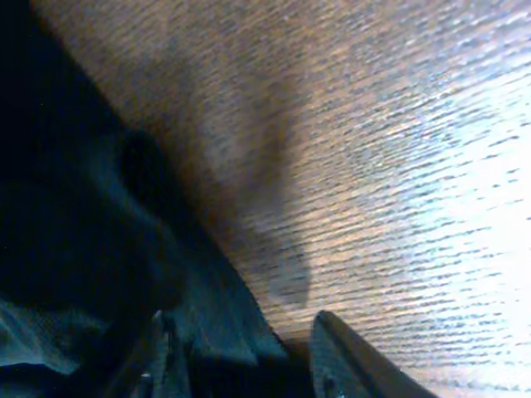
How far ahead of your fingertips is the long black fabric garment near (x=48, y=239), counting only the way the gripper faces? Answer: The long black fabric garment near (x=48, y=239) is 2 cm ahead.
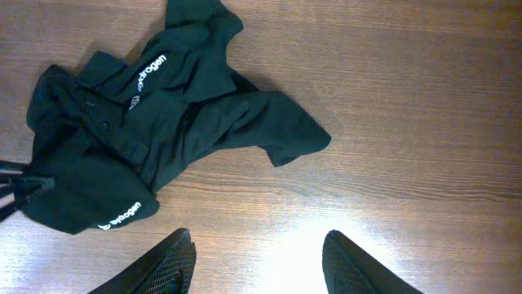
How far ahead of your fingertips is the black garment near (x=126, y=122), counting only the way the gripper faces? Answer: The black garment near (x=126, y=122) is 27 cm ahead.
